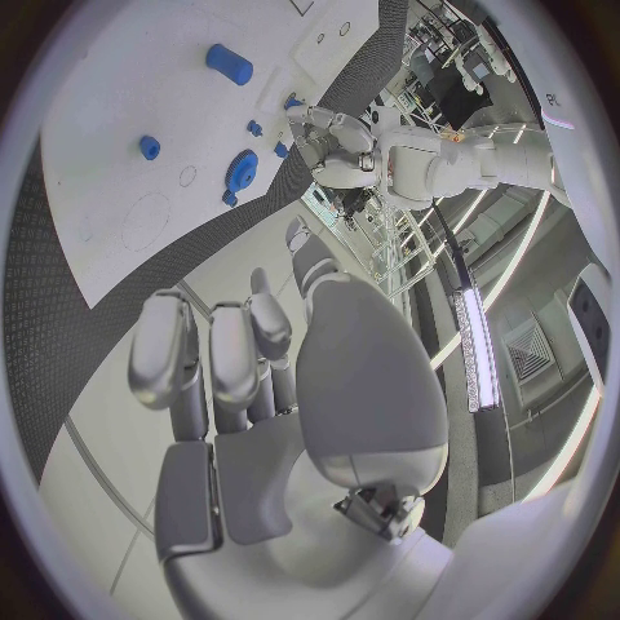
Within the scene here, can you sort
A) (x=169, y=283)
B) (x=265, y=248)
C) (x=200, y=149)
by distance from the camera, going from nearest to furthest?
(x=200, y=149) → (x=169, y=283) → (x=265, y=248)

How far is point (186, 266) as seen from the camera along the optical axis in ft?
1.000

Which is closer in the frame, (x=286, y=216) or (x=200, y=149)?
(x=200, y=149)

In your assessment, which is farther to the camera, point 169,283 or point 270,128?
point 169,283

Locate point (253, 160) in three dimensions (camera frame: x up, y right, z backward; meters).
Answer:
(0.189, -0.080, -0.231)

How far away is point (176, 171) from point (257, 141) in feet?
0.464

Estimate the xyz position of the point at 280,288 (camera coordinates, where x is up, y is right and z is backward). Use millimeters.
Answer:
(125, -171, -1272)

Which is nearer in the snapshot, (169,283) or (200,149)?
(200,149)

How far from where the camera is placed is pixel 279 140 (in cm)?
26.7

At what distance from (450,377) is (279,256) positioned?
97.73 inches

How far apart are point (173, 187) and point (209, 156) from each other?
54mm

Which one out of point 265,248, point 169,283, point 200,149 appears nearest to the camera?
point 200,149

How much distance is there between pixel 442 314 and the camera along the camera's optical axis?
233.4cm

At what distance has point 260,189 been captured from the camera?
358mm

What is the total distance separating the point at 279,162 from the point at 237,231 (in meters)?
0.187

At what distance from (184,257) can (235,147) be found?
0.603 ft

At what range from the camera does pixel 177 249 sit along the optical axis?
9.45 inches

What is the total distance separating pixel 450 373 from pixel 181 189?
2864 millimetres

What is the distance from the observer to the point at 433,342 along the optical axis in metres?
2.288

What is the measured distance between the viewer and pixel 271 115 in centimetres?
19.4

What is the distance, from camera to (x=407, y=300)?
2.643 meters

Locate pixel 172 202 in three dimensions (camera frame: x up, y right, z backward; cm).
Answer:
(10.4, -15.8, -15.9)

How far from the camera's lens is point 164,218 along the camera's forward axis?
0.538 feet
